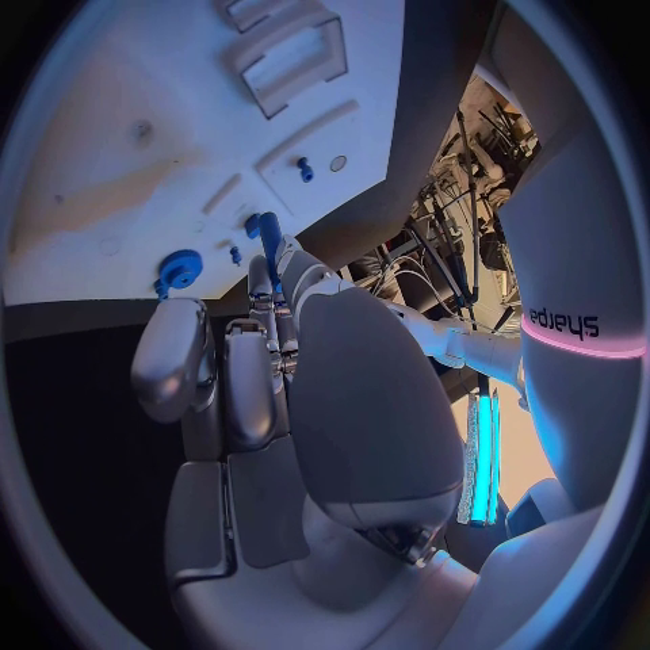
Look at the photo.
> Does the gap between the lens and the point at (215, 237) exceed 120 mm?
Yes.
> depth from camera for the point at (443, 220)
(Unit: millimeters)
603 mm.
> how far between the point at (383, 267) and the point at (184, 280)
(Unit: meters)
1.390 m.
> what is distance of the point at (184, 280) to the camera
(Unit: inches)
8.1 in.
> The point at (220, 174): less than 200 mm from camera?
Yes.
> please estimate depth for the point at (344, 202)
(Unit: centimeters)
28.8 cm.
